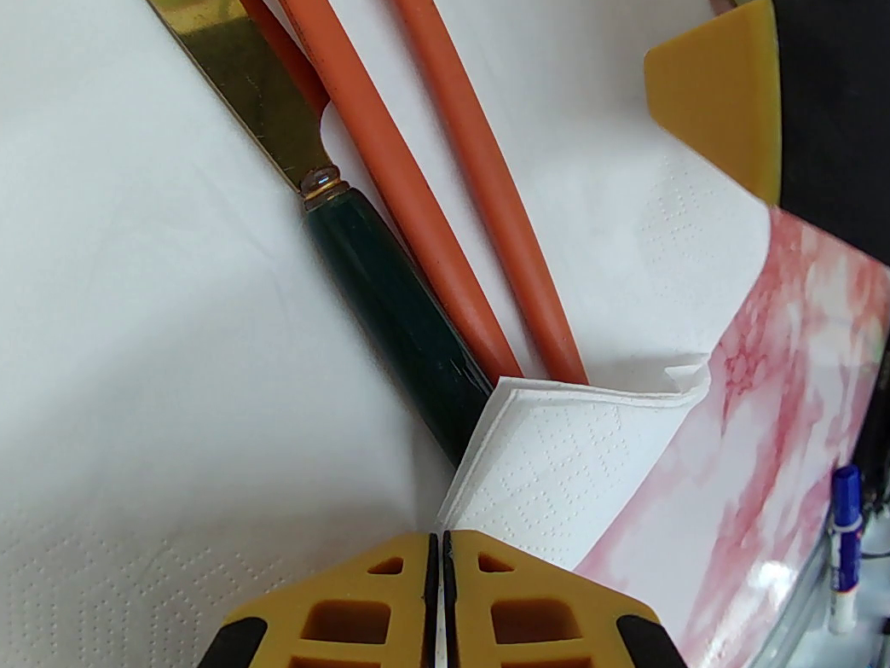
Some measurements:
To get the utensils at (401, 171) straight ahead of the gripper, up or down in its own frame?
up
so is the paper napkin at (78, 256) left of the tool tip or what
yes
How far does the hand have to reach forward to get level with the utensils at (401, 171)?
approx. 2.8 centimetres
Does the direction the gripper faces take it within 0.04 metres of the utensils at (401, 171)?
no
